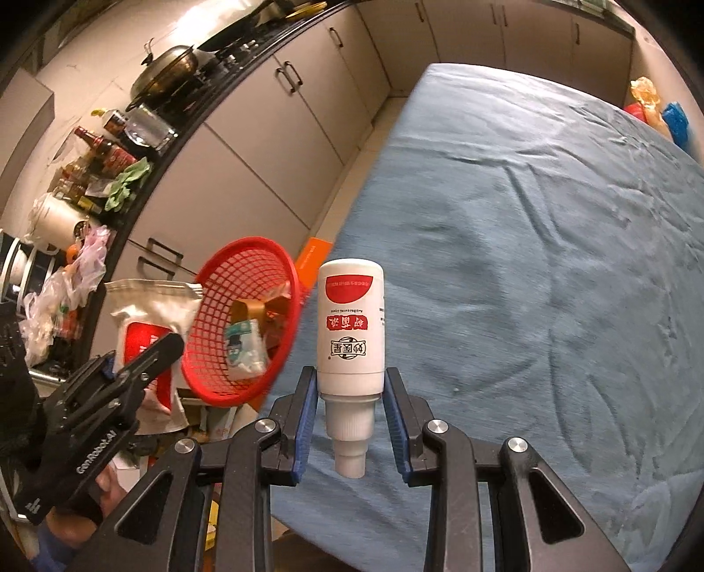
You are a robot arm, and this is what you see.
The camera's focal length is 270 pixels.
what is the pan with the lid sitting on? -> the stove on the kitchen counter
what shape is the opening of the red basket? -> round
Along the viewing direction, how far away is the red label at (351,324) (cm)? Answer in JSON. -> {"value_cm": 10.8}
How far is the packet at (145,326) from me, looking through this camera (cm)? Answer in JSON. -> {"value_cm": 14.7}
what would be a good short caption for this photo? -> robot gripper holding a bottle in a kitchen
